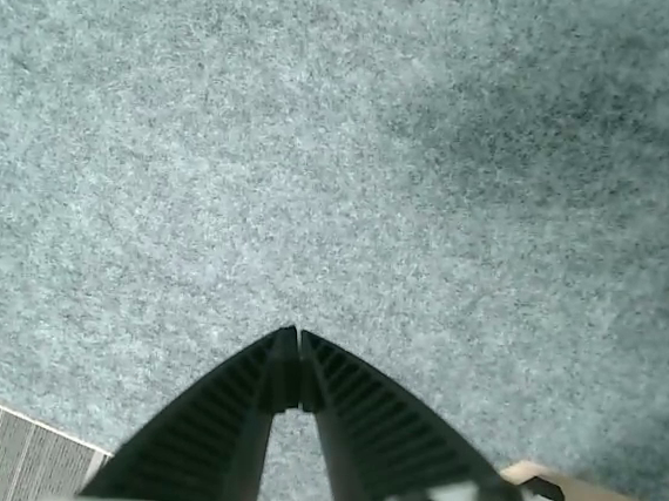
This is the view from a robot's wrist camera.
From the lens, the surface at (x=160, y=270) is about 23 cm away.
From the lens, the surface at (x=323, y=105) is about 21 cm away.
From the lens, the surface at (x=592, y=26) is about 20 cm away.
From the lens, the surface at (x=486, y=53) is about 20 cm away.
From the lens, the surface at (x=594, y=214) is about 21 cm away.
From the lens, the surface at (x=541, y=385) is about 23 cm away.
